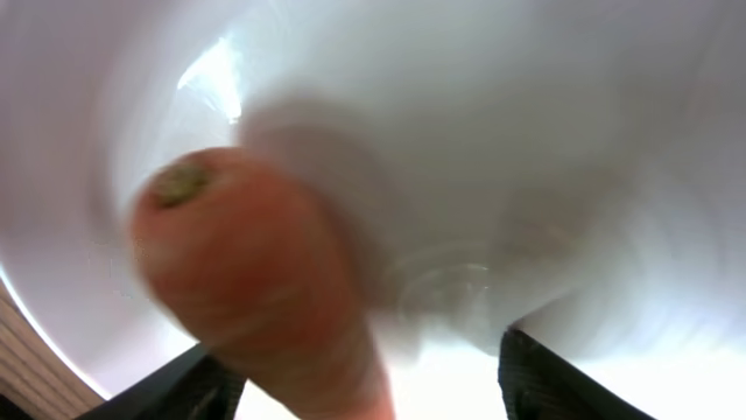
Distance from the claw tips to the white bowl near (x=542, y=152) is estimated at 61 millimeters.
